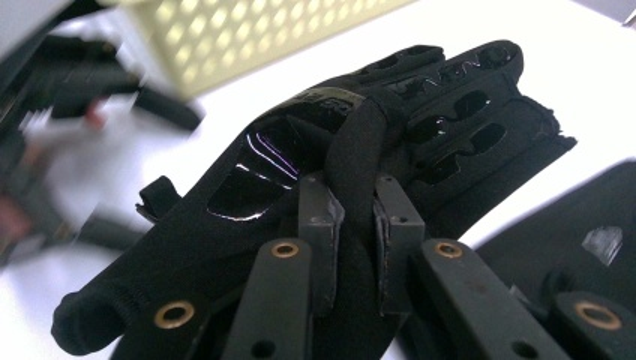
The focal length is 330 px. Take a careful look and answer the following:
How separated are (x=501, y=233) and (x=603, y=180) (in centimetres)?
8.4

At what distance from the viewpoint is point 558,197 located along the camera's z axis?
199 millimetres

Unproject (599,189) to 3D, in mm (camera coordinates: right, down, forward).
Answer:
(175, 6, 201)

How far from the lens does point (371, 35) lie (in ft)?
0.92

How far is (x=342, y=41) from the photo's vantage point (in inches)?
10.93

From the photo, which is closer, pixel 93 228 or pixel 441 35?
pixel 93 228

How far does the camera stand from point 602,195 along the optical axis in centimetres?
19.7

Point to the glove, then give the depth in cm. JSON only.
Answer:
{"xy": [420, 113], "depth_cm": 14.1}

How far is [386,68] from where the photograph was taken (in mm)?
166

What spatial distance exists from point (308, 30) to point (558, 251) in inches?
9.08

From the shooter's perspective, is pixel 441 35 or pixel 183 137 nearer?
pixel 183 137

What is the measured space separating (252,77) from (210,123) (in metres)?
0.05

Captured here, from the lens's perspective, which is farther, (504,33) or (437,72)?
(504,33)

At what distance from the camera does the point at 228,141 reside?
0.22 metres

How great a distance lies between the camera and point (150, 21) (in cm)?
19.6

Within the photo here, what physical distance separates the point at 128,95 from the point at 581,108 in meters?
0.31

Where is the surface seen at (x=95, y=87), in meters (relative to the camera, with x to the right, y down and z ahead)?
(-0.121, -0.050, 0.177)

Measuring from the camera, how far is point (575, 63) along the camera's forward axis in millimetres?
264
